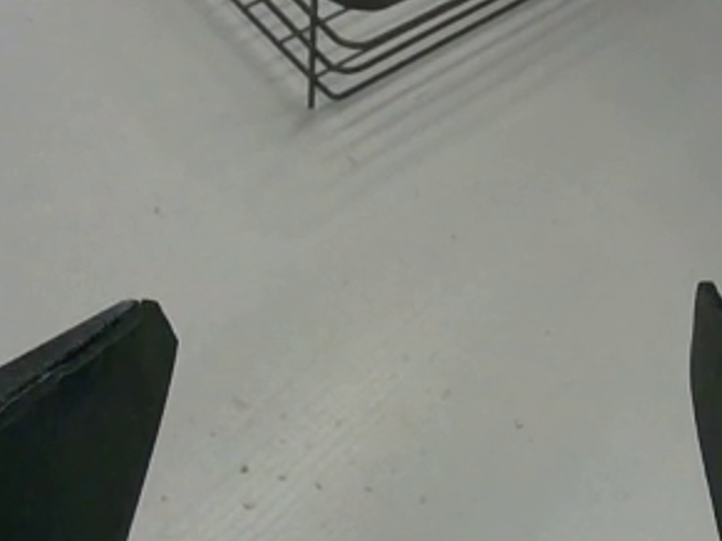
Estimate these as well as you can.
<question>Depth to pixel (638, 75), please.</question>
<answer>57 cm</answer>
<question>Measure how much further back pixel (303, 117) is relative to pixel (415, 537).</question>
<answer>10 cm</answer>
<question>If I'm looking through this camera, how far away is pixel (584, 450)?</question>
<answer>44 cm</answer>
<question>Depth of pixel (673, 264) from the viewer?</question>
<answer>50 cm</answer>
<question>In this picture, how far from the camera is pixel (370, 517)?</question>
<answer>41 cm</answer>
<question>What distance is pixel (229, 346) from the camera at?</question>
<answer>44 cm</answer>
